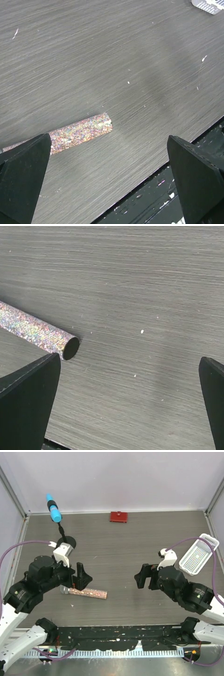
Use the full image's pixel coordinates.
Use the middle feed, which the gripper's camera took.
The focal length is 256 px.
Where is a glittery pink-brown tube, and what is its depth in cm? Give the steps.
Position in the image: (22, 325)
Edges: (14, 334), (25, 313)
Apparent size = sqrt((25 - 14)^2 + (334 - 313)^2) = 24 px
Actual size ≈ 3.6 cm
Depth = focal length * actual size / apparent size = 256 * 3.6 / 24 = 38.4 cm
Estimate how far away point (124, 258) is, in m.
0.388
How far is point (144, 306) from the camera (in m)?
0.365
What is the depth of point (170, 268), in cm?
36.1
